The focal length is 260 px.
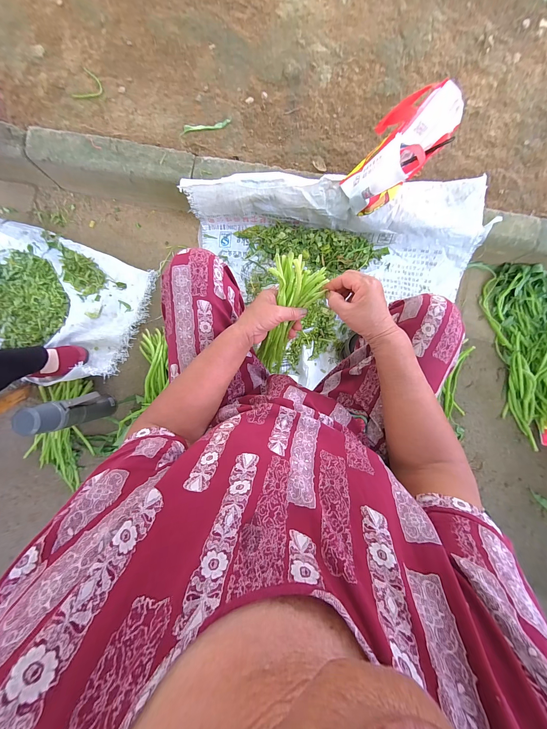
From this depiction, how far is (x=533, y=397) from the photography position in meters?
0.835

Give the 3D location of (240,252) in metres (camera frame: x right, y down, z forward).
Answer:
(-0.112, -0.383, 0.878)

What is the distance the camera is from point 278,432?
34.4cm

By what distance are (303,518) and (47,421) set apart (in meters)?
0.690

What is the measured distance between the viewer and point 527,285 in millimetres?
844

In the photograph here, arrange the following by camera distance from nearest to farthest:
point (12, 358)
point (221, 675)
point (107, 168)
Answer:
point (221, 675) → point (12, 358) → point (107, 168)

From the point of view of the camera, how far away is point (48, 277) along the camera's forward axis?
0.875 meters

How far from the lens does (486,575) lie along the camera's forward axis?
0.207 m

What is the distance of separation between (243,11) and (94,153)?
0.665 meters

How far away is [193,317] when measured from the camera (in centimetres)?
41.0

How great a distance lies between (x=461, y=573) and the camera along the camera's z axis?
0.677ft

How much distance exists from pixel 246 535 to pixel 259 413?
165 mm

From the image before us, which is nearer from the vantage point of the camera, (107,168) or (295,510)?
(295,510)

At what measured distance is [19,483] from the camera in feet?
2.829

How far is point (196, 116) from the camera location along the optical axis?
79.7 cm

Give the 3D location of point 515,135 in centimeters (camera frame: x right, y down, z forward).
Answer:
(76.4, -72.2, 81.0)

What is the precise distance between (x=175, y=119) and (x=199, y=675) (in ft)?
3.825

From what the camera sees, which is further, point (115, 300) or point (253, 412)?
point (115, 300)

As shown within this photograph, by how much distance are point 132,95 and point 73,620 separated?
124.7cm

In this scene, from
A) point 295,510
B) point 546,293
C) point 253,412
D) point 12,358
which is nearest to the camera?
point 295,510

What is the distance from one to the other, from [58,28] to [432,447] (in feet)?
5.141

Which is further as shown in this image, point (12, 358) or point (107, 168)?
point (107, 168)

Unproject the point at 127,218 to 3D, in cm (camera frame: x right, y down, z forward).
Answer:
(-51.7, -51.8, 91.0)
